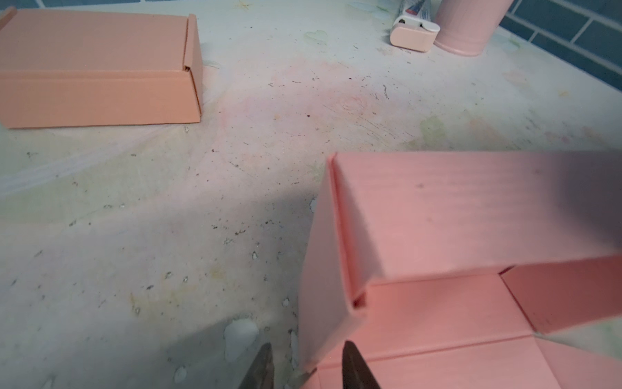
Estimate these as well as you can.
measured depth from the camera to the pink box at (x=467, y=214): 5.6 centimeters
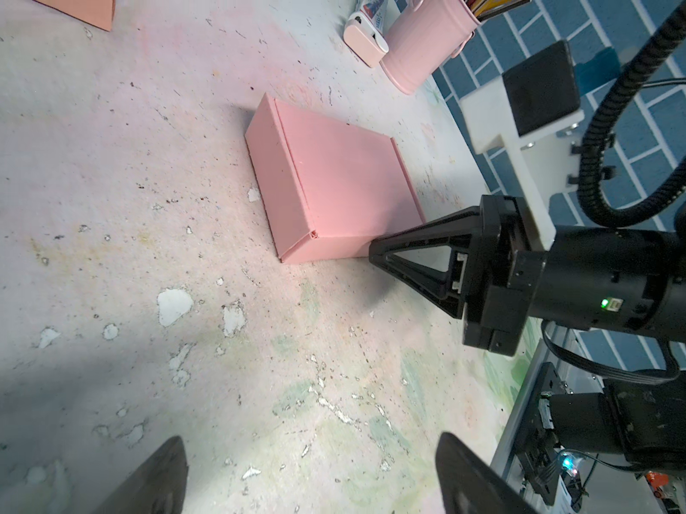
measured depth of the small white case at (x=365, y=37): 42.5 centimeters
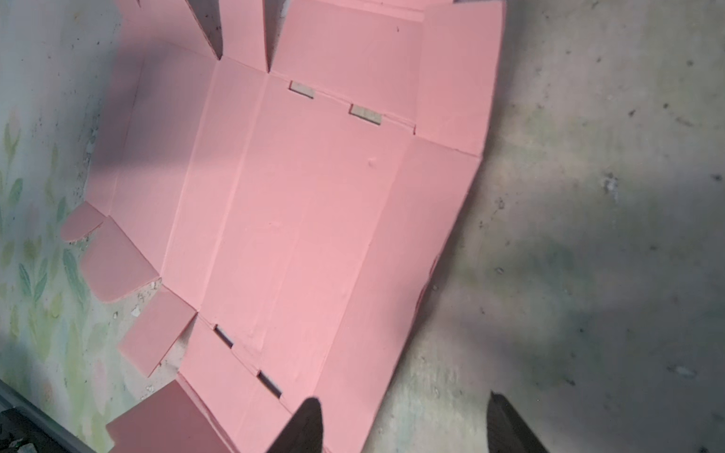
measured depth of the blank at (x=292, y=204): 17.9 centimeters
